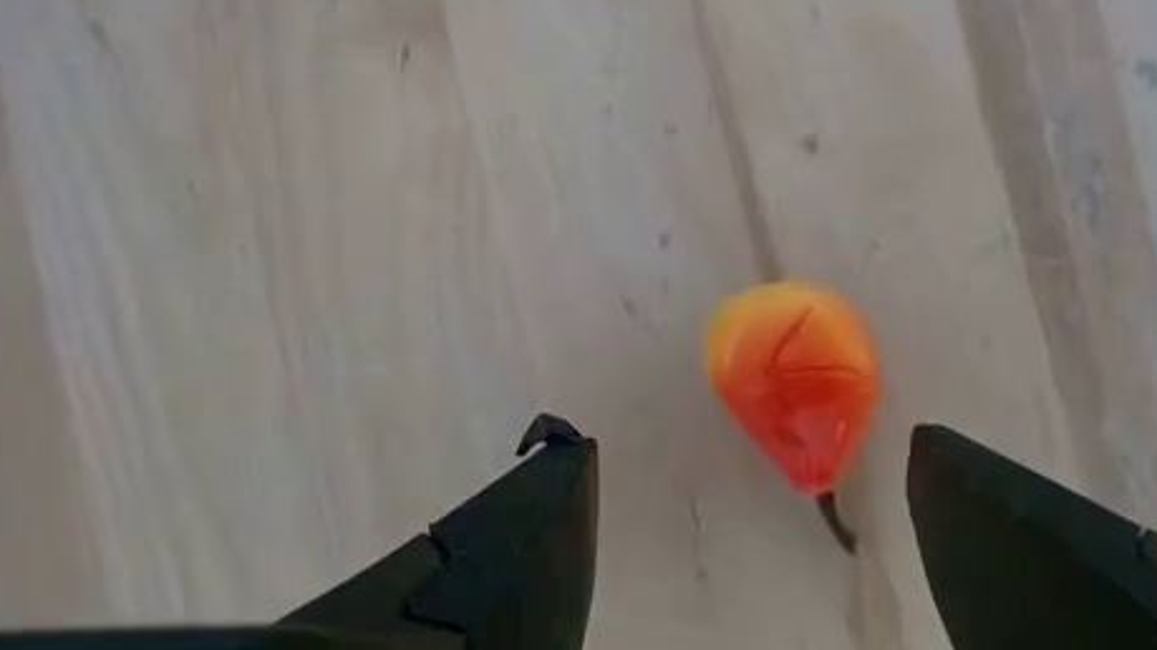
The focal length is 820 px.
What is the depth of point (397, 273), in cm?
15.5
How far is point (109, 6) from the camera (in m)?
0.162
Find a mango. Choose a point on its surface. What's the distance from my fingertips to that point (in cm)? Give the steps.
Where the fingertips would meet: at (750, 456), depth ~ 11.0 cm
Mango: at (797, 379), depth ~ 12.5 cm
Forward = object depth - fingertip depth = 12.5 - 11.0 = 1.5 cm
Right of the fingertips ~ 0.9 cm
Down from the fingertips ~ -0.9 cm
Total distance = sqrt(forward**2 + right**2 + down**2) = sqrt(1.5**2 + 0.9**2 + (-0.9)**2) = 2.0 cm
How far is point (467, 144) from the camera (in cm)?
15.5
